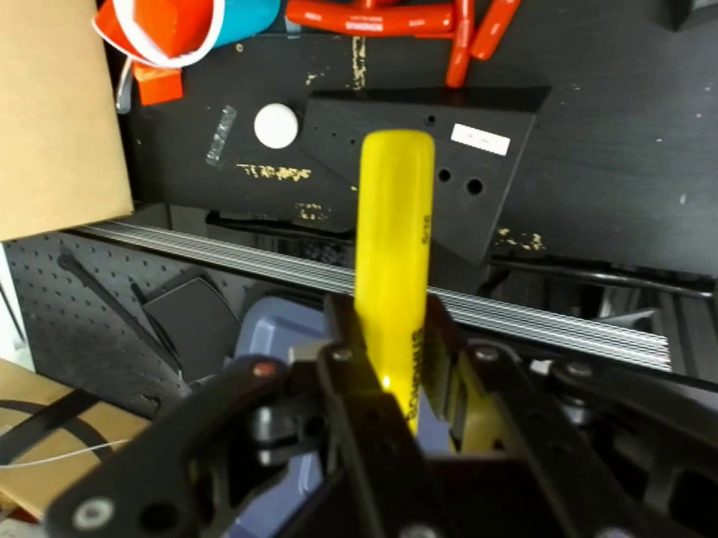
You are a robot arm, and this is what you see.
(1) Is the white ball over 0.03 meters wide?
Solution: Yep.
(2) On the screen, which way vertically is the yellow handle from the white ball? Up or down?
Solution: down
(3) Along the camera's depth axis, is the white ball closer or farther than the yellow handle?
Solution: farther
